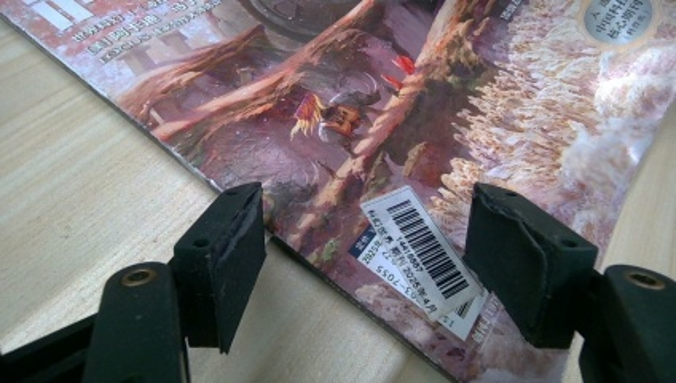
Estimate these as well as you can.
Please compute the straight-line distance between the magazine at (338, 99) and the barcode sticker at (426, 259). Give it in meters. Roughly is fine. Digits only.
0.07
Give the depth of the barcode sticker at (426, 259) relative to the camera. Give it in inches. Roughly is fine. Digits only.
4
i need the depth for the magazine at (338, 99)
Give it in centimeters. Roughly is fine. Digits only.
14
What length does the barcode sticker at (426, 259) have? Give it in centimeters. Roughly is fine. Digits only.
4
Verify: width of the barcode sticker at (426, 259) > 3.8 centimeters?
Nope.
